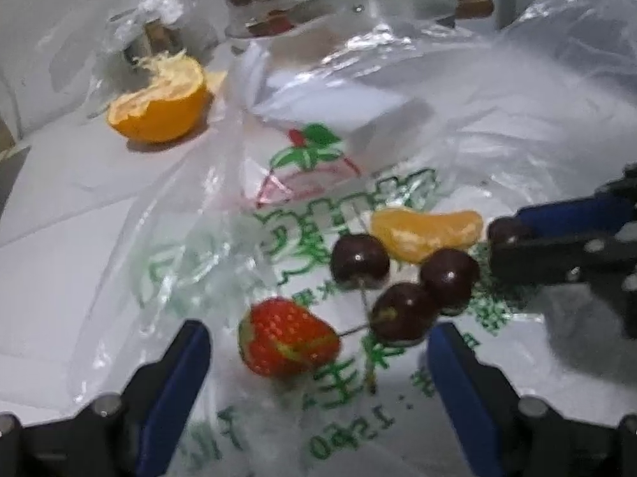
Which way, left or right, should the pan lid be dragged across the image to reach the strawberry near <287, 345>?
Left
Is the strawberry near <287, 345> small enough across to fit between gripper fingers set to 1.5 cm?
No
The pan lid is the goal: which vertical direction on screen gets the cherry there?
Up
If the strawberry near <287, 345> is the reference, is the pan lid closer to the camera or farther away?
Farther
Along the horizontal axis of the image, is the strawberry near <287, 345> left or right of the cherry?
Left
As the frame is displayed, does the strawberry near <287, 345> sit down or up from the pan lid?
Down
